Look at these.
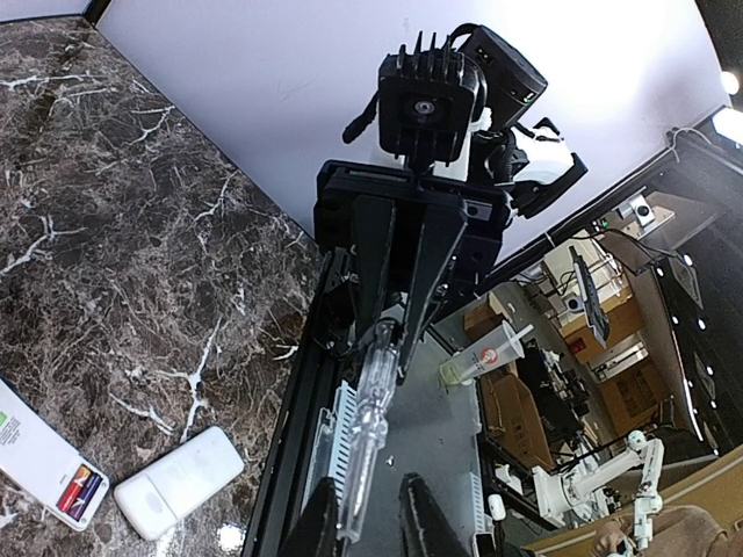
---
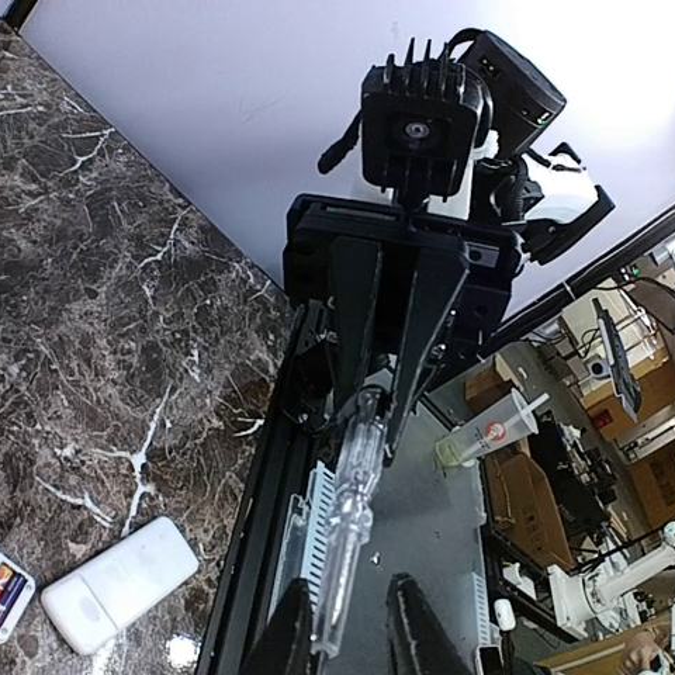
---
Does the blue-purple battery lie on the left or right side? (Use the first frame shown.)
Left

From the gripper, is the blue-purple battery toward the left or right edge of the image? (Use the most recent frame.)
Left

